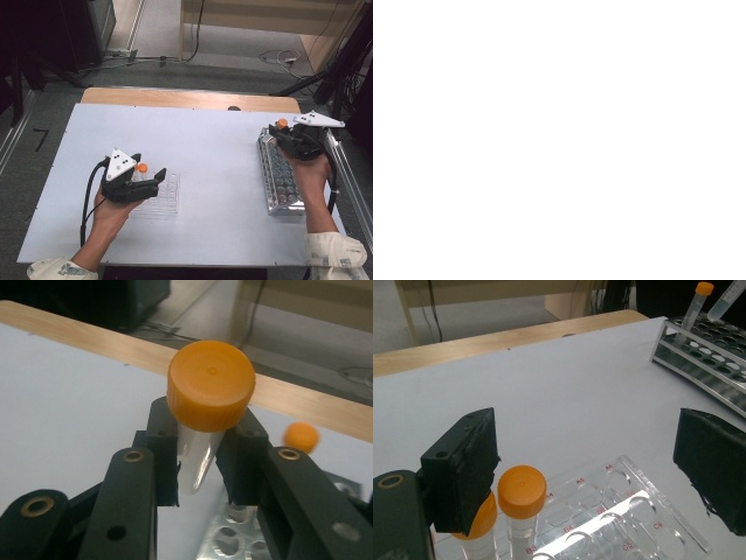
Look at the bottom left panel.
Query: Is it more than 10 centimetres from the camera to pixel 31,461?
Options: No | Yes
Result: Yes
Query: What's the range from the camera to the orange screw cap at 211,388?
Options: 11 centimetres | 6 centimetres
Result: 6 centimetres
Query: How far from the camera would you say pixel 15,421 is?
Options: 56 centimetres | 18 centimetres | 100 centimetres | 31 centimetres
Result: 31 centimetres
Query: Is pixel 260,492 more in the foreground than pixel 84,345?
Options: No | Yes
Result: Yes
Query: How far from the camera would you say pixel 325,327 is?
Options: 109 centimetres | 363 centimetres | 60 centimetres | 199 centimetres
Result: 199 centimetres
